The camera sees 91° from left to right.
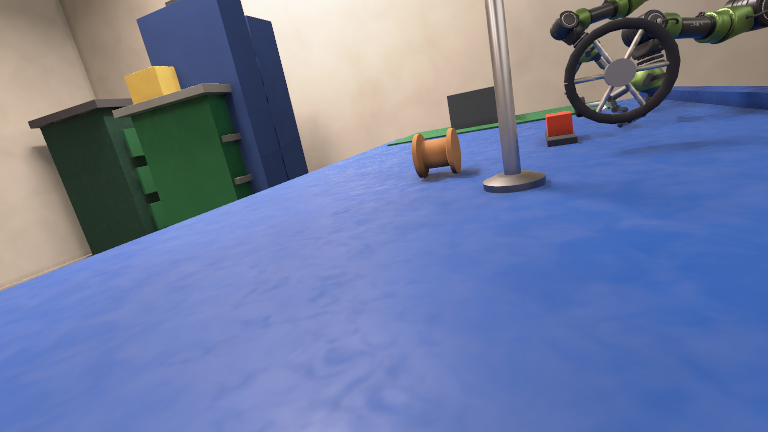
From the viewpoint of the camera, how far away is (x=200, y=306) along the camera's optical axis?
408 mm

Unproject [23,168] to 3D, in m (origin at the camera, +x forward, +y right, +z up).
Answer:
(3.741, -3.583, 0.472)

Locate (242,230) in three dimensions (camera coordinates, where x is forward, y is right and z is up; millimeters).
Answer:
(732, -275, -28)

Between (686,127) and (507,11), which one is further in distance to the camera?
(507,11)

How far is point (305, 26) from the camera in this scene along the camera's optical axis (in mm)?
3236

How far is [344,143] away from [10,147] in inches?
129.14

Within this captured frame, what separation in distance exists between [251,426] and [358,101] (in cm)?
325.5

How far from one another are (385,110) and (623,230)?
2.982 meters

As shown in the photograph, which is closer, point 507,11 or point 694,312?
point 694,312

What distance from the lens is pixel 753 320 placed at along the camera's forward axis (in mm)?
223

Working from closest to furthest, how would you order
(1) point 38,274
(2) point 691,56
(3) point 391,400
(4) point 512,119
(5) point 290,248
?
1. (3) point 391,400
2. (5) point 290,248
3. (4) point 512,119
4. (2) point 691,56
5. (1) point 38,274

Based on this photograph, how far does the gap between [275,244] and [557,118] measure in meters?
0.816

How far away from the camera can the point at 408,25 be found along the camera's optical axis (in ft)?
9.640

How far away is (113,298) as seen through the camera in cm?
49.0

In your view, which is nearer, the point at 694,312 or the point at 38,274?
the point at 694,312

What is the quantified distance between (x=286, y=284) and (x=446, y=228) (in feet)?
0.710

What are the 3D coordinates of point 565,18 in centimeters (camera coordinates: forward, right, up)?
(130.6, 63.0, 68.5)

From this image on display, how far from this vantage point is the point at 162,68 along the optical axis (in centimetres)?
246.0

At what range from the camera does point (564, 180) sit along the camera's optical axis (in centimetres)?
62.1

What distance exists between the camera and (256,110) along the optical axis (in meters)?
2.518

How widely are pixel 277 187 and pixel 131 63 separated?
12.994 feet

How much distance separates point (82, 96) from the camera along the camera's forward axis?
4.281 m

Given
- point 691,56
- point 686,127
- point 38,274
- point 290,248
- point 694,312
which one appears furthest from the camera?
point 38,274
